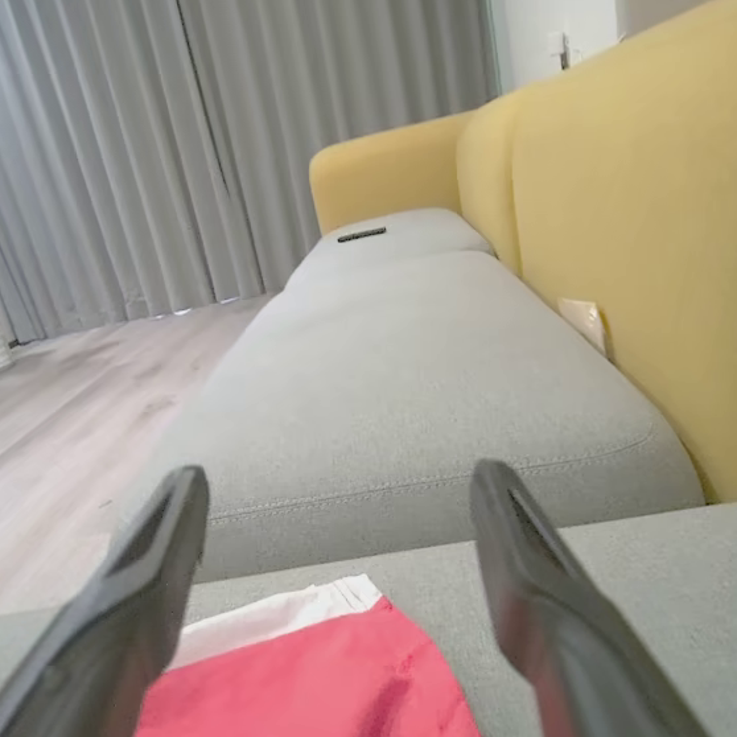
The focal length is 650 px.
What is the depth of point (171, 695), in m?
0.293
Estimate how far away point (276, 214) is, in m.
3.655
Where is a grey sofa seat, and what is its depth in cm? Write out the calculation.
Location: (403, 371)
Endpoints: (160, 441), (617, 371)
Size in pixels = √((617 - 160)² + (441 - 371)²) = 462 px
Actual size ≈ 50.7 cm
Distance from the camera = focal length · actual size / size in pixels = 650 · 50.7 / 462 = 71.3 cm
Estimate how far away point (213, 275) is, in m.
3.816
